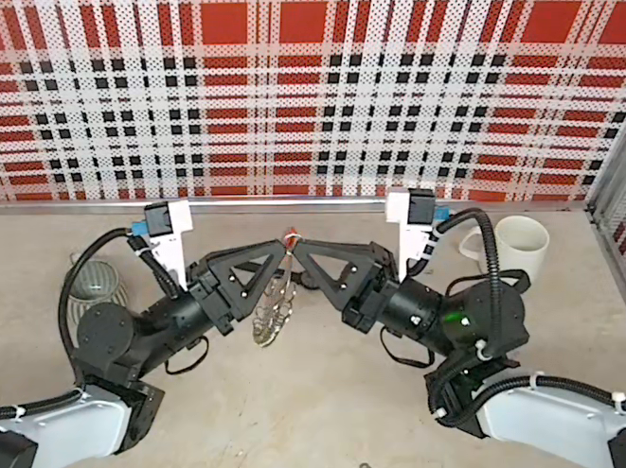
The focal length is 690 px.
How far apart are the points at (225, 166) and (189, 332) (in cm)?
60.4
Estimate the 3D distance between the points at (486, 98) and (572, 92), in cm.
13.2
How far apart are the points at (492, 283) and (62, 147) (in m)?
0.85
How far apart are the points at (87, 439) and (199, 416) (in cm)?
36.0
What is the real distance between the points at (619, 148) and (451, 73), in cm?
33.5
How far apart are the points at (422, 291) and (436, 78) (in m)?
0.53
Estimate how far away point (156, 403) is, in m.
0.72
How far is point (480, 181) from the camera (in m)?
1.27
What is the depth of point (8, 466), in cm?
48.3
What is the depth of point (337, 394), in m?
1.01
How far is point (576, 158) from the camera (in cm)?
121.7
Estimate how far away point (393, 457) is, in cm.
93.7
